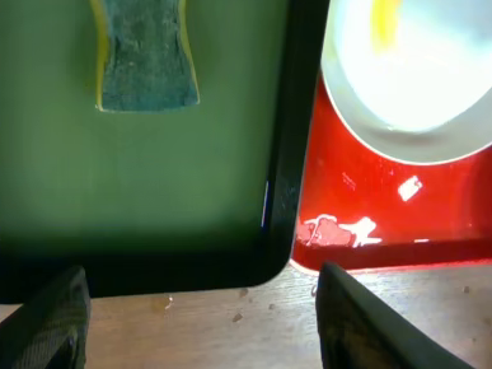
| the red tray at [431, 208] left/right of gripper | right |
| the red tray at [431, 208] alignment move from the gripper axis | right by 0.175 m / down by 0.113 m |
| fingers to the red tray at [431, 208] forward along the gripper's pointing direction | 0.191 m |
